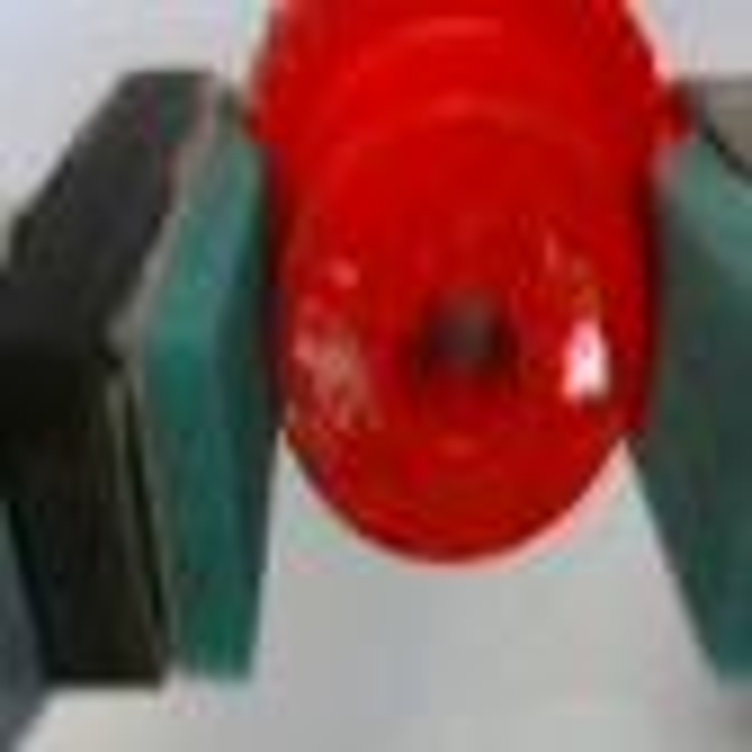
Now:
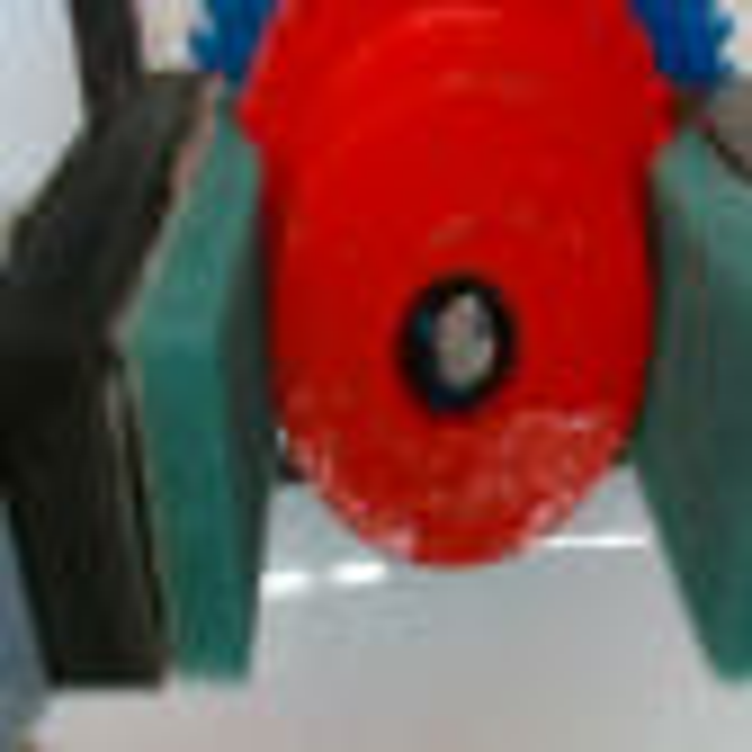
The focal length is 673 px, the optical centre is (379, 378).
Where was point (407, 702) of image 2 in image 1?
out of view
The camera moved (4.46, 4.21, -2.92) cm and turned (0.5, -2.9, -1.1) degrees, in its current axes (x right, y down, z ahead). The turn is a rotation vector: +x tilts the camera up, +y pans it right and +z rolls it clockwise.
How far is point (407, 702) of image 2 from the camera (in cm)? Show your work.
Same point in image 1: out of view, so can't triangulate
Estimated depth ≈ 36.5 cm
